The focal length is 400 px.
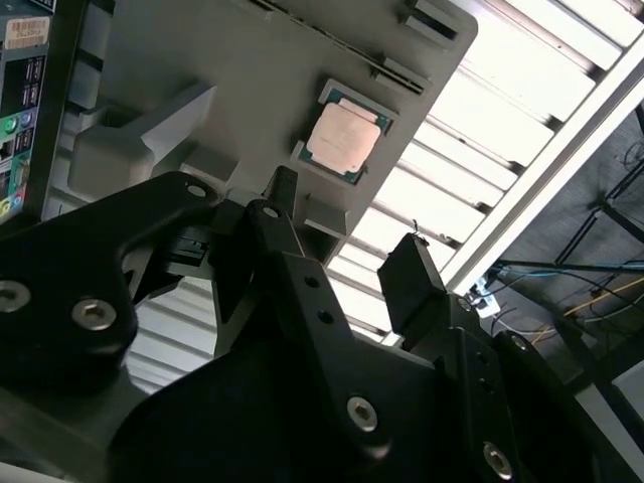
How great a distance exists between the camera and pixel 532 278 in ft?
4.382

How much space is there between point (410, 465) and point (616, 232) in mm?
1514

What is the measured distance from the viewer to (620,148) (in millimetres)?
1123

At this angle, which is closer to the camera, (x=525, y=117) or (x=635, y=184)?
(x=525, y=117)

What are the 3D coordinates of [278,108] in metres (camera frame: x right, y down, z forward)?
(-0.030, -0.094, 0.284)

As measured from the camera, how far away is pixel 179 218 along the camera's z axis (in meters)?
0.094

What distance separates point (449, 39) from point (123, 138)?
19.2cm

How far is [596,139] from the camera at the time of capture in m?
0.294

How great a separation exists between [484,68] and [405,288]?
0.208 metres

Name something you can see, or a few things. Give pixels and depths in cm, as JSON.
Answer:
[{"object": "cpu", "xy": [347, 137], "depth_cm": 27.9}]

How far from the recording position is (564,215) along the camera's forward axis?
1.233 metres

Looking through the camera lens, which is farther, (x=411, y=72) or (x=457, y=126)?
(x=457, y=126)

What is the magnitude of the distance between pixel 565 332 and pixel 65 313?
1.627 meters

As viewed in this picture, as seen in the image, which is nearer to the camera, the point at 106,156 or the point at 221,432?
the point at 221,432

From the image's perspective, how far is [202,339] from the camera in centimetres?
41.3

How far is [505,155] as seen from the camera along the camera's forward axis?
12.00 inches

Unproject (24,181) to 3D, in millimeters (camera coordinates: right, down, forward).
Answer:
(-225, -44, 299)

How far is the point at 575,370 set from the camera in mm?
1584
